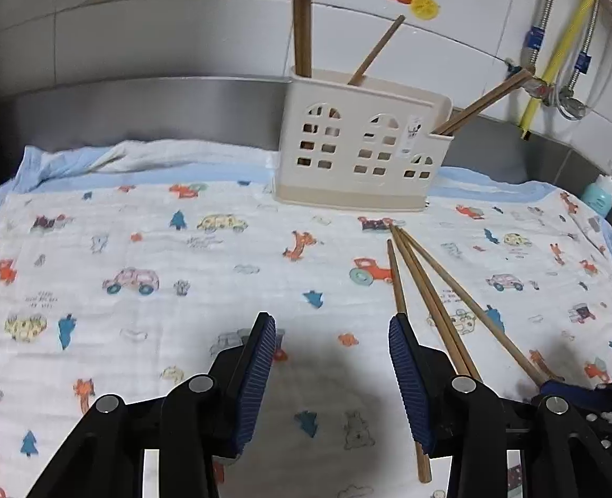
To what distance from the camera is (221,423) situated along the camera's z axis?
0.218 feet

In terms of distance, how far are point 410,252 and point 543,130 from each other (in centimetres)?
49.3

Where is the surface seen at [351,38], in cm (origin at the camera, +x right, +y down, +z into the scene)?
(5.6, -28.0, 36.5)

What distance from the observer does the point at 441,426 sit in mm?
61

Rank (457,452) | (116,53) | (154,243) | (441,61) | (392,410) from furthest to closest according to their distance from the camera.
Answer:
(441,61), (116,53), (154,243), (392,410), (457,452)

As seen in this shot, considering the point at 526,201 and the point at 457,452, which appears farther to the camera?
the point at 526,201

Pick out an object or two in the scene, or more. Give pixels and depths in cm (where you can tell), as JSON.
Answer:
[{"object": "printed cloth", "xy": [169, 277], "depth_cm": 25.7}, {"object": "cream utensil holder", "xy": [362, 145], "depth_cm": 32.1}, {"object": "yellow hose", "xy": [577, 23]}, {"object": "blue bottle", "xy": [600, 192], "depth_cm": 42.4}]

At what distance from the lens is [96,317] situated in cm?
21.2

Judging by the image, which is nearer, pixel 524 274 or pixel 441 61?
pixel 524 274

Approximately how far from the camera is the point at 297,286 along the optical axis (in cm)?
27.4

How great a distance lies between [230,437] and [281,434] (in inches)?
5.36

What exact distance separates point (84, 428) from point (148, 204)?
305mm

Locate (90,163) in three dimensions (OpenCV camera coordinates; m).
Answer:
(-0.284, -0.107, 0.348)

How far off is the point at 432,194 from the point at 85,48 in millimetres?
531

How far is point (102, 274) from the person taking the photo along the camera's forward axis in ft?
0.801

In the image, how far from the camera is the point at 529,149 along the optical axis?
0.511 metres

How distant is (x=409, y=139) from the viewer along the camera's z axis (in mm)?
321

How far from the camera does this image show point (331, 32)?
1.167ft
